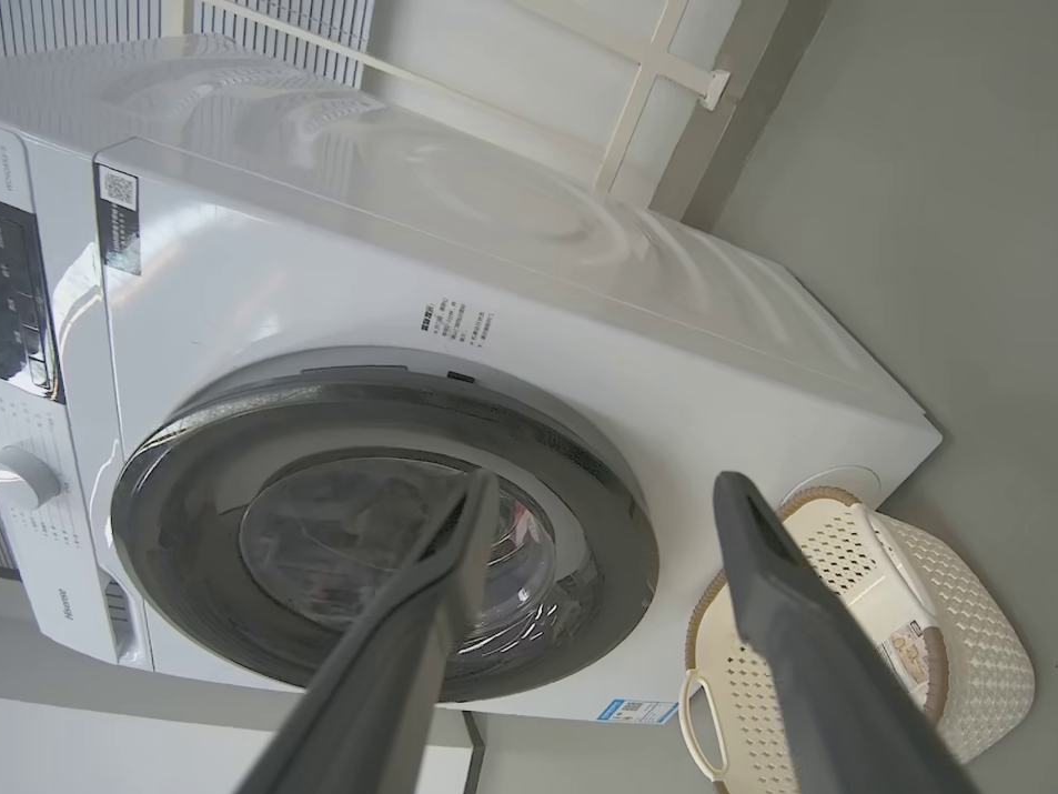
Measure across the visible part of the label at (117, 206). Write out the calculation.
Real span ≈ 6.3 cm
Opposite edges: (116, 170), (119, 269)
Span in pixels = sqrt((119 - 116)^2 + (269 - 170)^2) = 99 px
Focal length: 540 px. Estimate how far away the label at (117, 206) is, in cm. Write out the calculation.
Depth = focal length * real span / span in pixels = 540 * 6.3 / 99 = 34.4 cm
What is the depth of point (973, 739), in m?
0.345
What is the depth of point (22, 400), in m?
0.403
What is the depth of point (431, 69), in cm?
104.5
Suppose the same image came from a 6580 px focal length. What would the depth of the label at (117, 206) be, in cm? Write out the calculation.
Depth = focal length * real span / span in pixels = 6580 * 6.3 / 99 = 418.7 cm
